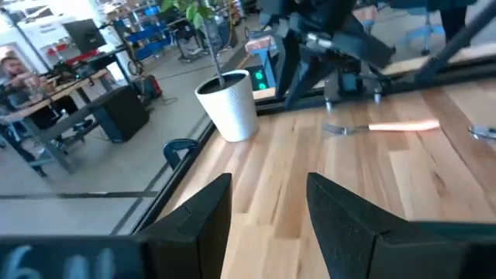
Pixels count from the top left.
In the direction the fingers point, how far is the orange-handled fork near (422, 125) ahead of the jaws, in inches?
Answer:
approximately 12.8 in
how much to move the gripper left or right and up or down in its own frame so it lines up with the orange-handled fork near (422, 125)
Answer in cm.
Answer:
right 29.2 cm, down 6.6 cm
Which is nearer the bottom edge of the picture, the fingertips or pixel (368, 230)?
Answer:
pixel (368, 230)
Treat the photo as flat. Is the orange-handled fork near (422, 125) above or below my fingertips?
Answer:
above
